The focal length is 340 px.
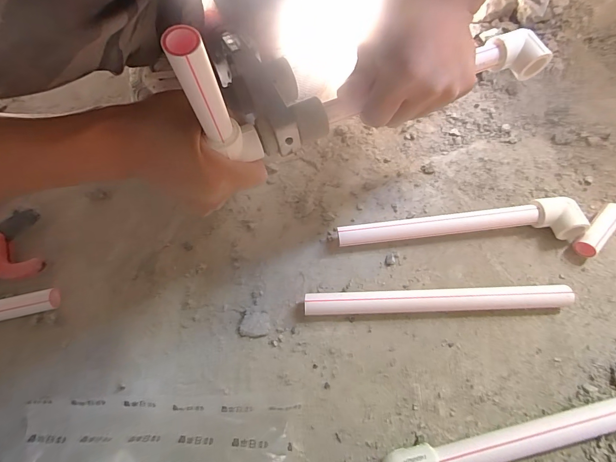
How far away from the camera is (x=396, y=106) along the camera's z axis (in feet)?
0.859

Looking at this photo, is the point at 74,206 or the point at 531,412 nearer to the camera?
the point at 531,412

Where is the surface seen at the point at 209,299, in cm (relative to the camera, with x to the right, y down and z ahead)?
(-10.0, 7.0, 34.3)

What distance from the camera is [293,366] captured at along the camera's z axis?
1.020 feet

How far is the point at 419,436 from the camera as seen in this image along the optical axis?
0.918 feet

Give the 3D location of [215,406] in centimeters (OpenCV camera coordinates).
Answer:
(-8.0, 15.2, 29.4)

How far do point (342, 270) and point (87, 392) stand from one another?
25.9 centimetres

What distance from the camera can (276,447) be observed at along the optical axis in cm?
25.8

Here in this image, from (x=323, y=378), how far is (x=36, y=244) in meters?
0.331

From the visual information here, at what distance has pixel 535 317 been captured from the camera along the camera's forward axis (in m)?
0.317

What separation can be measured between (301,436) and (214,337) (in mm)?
117

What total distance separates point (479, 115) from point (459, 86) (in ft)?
0.698

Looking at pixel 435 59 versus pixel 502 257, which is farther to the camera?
pixel 502 257

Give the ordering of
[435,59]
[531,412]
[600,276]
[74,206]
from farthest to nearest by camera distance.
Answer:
[74,206] > [600,276] > [531,412] > [435,59]

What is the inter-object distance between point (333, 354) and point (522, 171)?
30.2cm

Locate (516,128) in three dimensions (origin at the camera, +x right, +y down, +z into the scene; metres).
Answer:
(0.265, -0.130, 0.426)

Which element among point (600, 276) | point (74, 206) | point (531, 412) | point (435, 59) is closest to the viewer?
point (435, 59)

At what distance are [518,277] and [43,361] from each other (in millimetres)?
463

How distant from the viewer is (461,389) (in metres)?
0.294

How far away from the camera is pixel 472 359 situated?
12.00 inches

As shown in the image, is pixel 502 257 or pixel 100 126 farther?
pixel 502 257

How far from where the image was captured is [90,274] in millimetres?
357

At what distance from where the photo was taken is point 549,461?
266 millimetres
